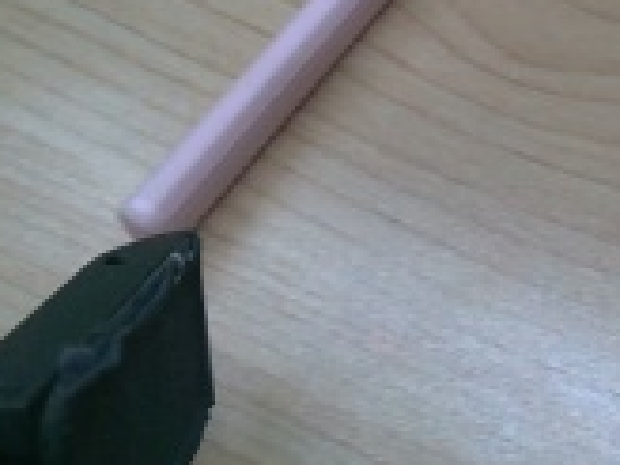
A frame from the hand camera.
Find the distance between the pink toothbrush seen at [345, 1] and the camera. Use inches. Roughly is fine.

About 5 in

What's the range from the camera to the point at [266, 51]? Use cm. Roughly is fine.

About 13 cm

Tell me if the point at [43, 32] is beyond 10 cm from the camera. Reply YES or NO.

YES

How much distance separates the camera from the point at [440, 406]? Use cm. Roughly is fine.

About 11 cm

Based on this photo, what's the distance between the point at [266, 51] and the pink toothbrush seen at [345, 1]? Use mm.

About 15 mm

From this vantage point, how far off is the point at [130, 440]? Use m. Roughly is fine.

About 0.08 m

